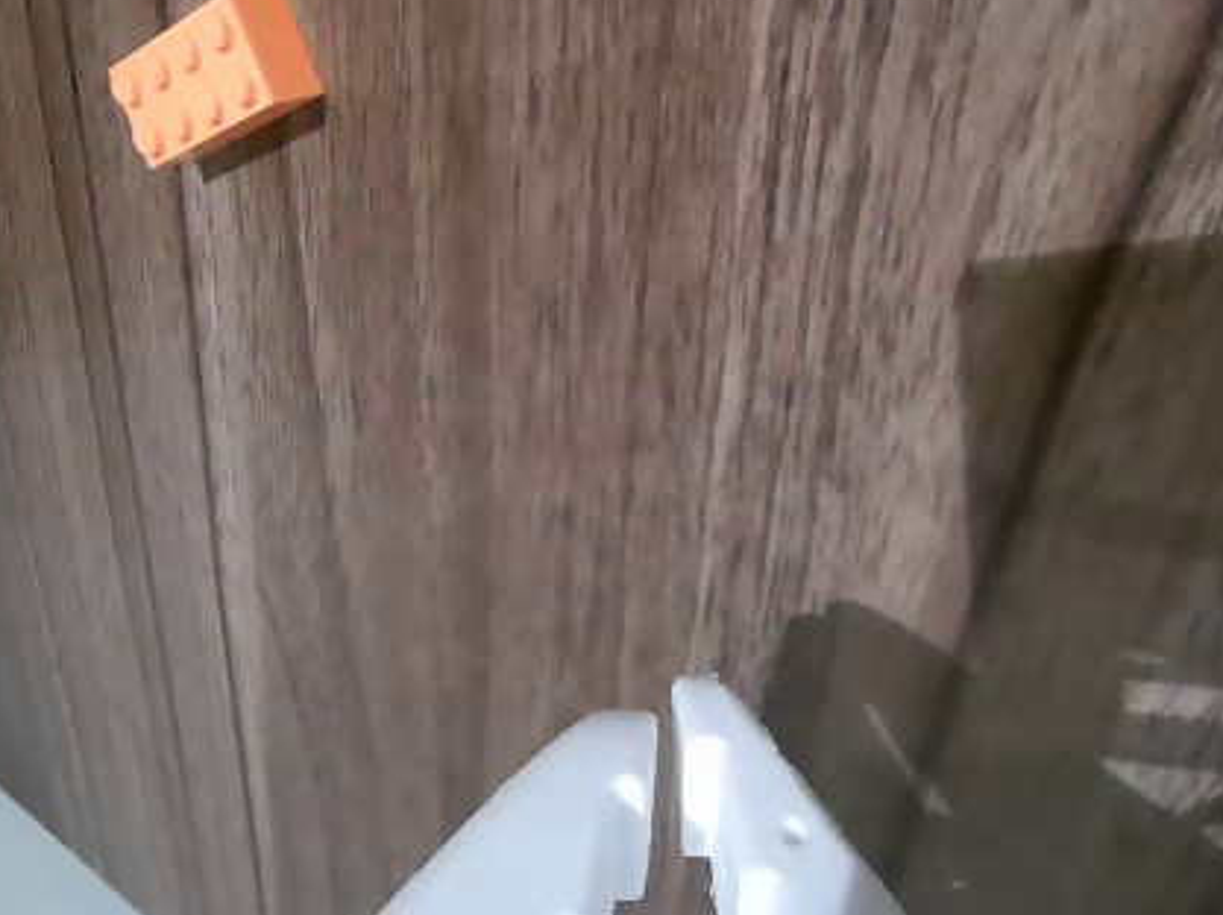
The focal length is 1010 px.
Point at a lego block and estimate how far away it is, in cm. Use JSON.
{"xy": [230, 68], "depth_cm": 14.9}
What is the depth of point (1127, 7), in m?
0.096
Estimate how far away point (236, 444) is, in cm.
19.5
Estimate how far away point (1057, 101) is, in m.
0.101
